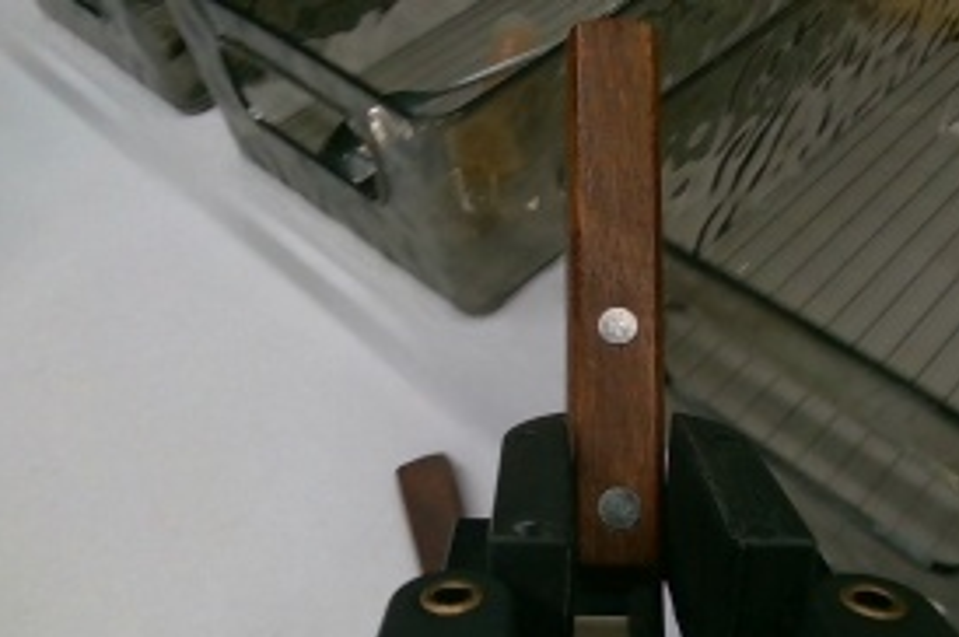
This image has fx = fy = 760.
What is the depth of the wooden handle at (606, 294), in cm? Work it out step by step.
Actual size: about 1.1 cm
Opposite edges: (572, 294), (659, 294)
Apparent size = 659 - 572 = 87 px
Distance from the camera = focal length * actual size / apparent size = 760 * 1.1 / 87 = 9.6 cm
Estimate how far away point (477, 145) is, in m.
0.204
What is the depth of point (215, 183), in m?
0.307
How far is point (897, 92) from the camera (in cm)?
30.4
